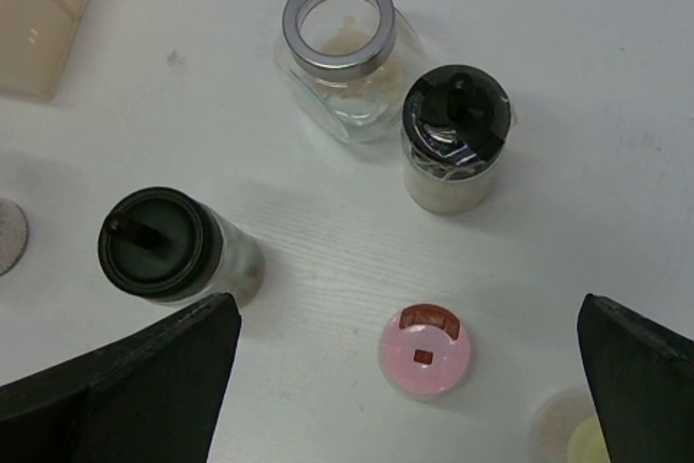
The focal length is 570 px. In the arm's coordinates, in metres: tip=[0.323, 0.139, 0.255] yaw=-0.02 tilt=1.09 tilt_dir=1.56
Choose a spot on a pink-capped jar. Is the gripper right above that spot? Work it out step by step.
Pink-capped jar: pixel (424, 350)
Going straight down, the gripper lands at: (415, 333)
Error right in the picture ≈ 0.005 m
Error up in the picture ≈ -0.008 m
Picture right, in the arm's axes = (cos(yaw), sin(yaw)) = (cos(-0.02), sin(-0.02)) = (1.000, -0.020)
Picture up, in the arm's axes = (-sin(yaw), cos(yaw)) = (0.020, 1.000)
Move = error right · picture right + error up · picture up = 0.005 · (1.000, -0.020) + (-0.008) · (0.020, 1.000) = (0.005, -0.008) m
Goal = tip + move = (0.323, 0.139) + (0.005, -0.008) = (0.328, 0.131) m
Length of the move = √(0.005² + (-0.008)²) = 0.009 m
Lined up (within 0.02 m)? 0.009 < 0.02, so yes
